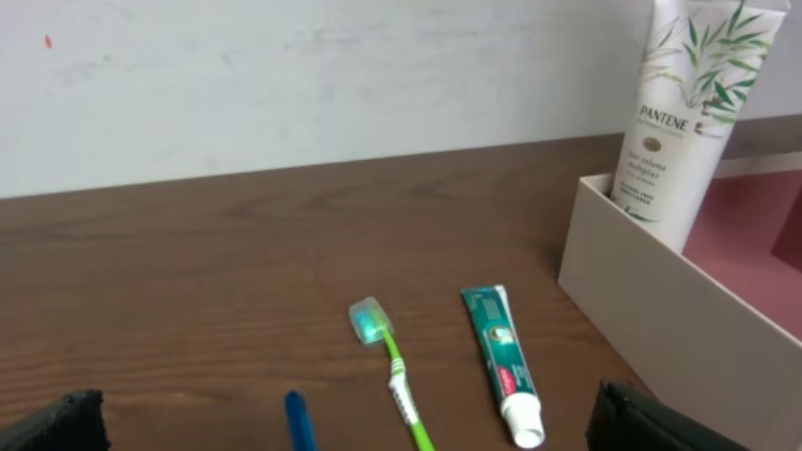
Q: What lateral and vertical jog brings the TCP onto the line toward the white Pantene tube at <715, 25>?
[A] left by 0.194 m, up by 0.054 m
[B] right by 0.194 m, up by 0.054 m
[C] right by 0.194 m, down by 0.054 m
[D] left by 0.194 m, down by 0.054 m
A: [B] right by 0.194 m, up by 0.054 m
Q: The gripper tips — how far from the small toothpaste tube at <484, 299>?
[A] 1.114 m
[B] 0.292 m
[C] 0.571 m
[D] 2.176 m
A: [B] 0.292 m
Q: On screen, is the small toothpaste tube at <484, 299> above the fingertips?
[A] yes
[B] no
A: [A] yes
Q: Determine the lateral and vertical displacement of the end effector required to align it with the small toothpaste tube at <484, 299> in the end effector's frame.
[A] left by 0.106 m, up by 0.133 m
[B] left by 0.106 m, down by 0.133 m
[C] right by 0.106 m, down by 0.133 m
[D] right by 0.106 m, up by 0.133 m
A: [C] right by 0.106 m, down by 0.133 m
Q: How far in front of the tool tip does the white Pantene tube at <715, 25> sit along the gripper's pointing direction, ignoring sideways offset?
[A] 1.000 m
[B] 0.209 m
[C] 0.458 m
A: [B] 0.209 m
